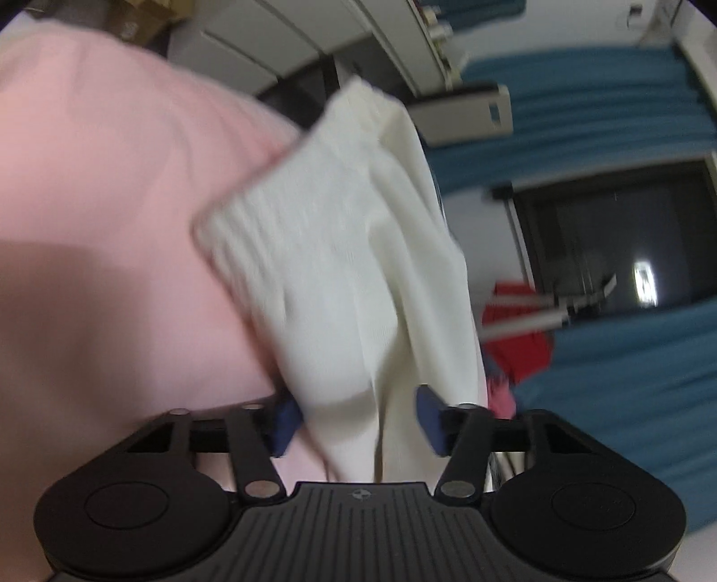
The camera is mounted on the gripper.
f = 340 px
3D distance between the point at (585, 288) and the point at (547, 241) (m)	0.34
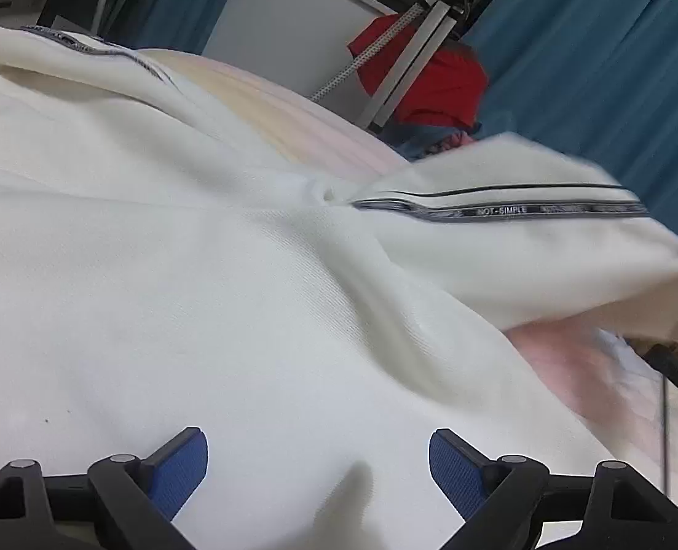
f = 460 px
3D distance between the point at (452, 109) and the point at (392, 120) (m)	0.22
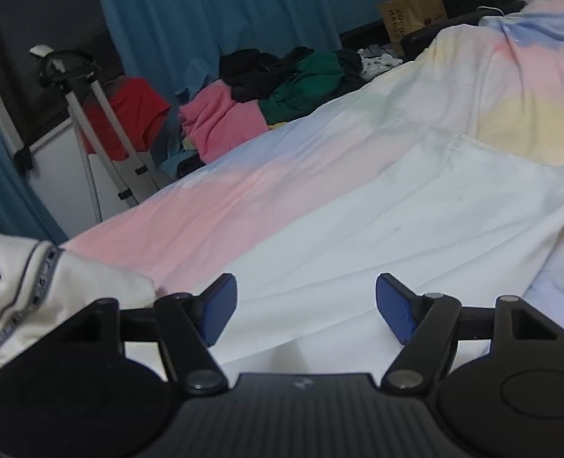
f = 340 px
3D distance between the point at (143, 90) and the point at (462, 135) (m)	1.17
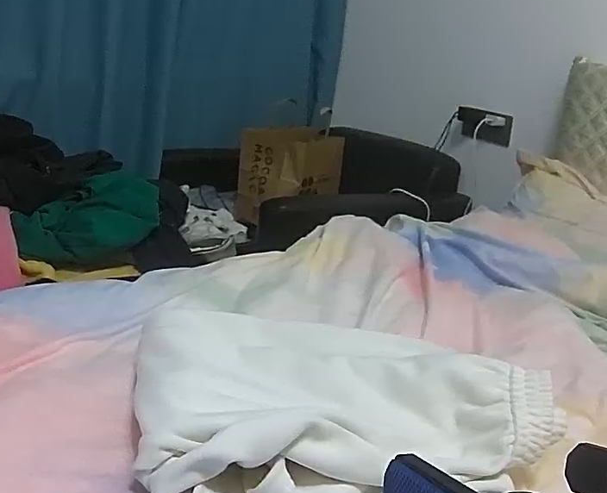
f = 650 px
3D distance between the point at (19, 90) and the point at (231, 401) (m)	1.57
